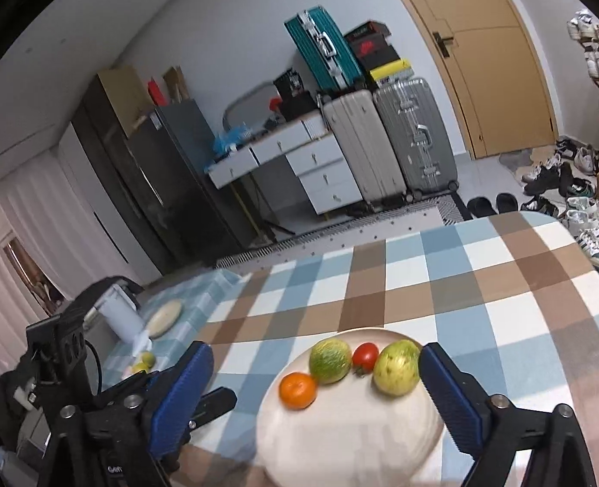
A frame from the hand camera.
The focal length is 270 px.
[request] how far between the spot at x=322, y=466 and the spot at x=332, y=436
Give it in inches.
[reply] 1.4 in
[request] Give me the range from the camera to the spot at x=504, y=131. Give it in inches.
[reply] 60.2 in
[request] Checking: how far is the spot at x=520, y=273 from the spot at x=504, y=131 in inches?
[reply] 82.5 in
[request] How far does the spot at x=322, y=466 lie from the point of view of this shot in inches?
[reply] 7.2 in
[request] In terms of distance from the camera, by what margin does the spot at x=541, y=216 exceed the spot at x=415, y=453 in inches?
[reply] 5.9 in
[request] the depth at the spot at x=332, y=436 in inches?
[reply] 8.3 in
[request] Guess how far the spot at x=214, y=282 is from the lens. Give it in inches.
[reply] 38.8 in
